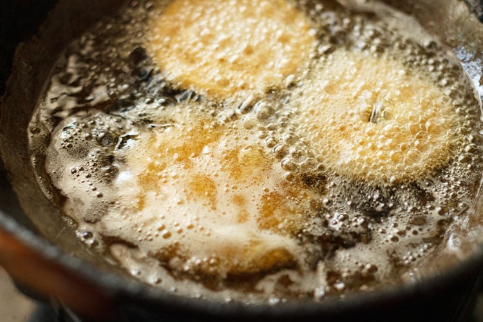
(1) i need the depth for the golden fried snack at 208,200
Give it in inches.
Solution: 13.0 inches.
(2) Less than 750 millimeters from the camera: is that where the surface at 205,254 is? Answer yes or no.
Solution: Yes.
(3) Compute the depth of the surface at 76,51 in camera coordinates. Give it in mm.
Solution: 397 millimeters.
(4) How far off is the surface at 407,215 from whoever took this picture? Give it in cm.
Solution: 33.3 centimeters.
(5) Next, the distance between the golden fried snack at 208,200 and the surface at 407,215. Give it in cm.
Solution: 8.4 centimeters.
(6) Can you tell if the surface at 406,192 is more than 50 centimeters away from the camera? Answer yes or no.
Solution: No.
